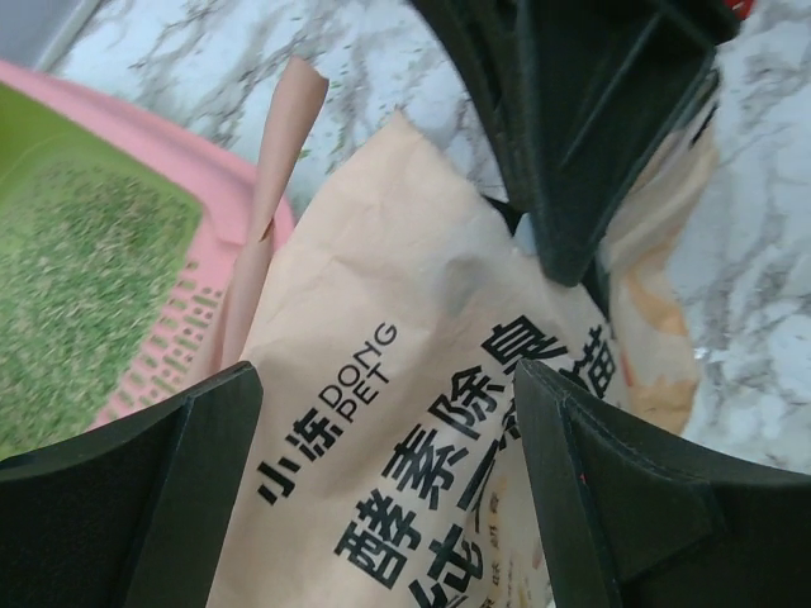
[request] How far is it from the fingertips to the litter box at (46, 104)?
1: 149 mm
2: 279 mm
[reply] 2
